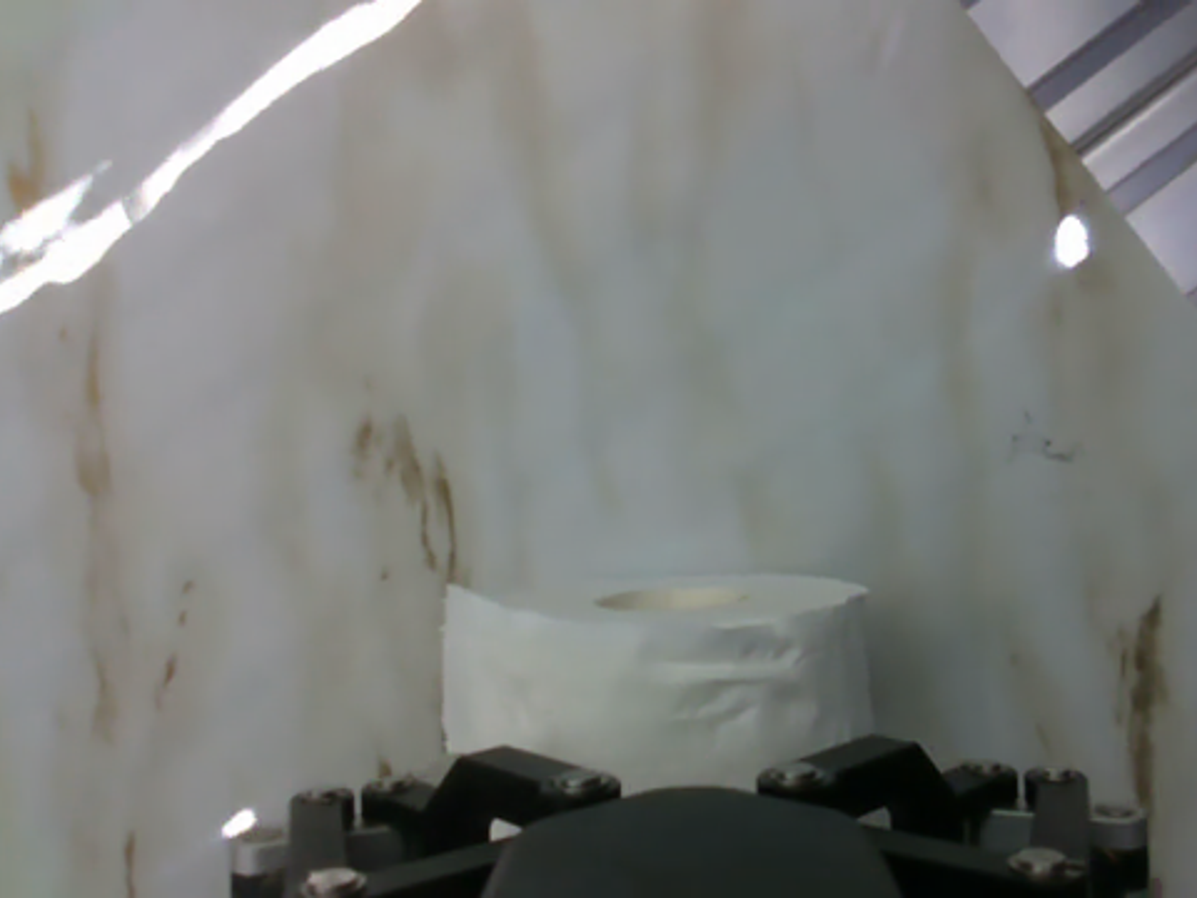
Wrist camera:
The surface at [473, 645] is 0.08m above the tabletop.
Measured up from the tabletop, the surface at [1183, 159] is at 0.00m.
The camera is 0.35m above the tabletop.
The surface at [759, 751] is 0.10m above the tabletop.
